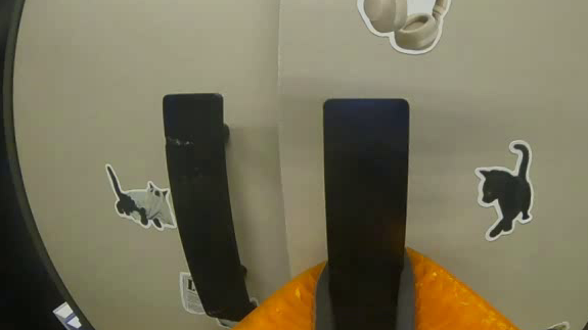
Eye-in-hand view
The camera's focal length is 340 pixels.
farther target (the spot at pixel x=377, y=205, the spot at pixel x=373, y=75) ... the spot at pixel x=373, y=75
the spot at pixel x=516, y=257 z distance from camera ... 16.3 centimetres
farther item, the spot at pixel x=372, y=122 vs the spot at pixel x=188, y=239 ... the spot at pixel x=188, y=239
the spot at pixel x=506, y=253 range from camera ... 16.3 centimetres
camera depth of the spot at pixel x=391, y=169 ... 11.9 centimetres
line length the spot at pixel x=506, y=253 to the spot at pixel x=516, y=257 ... 1.0 centimetres
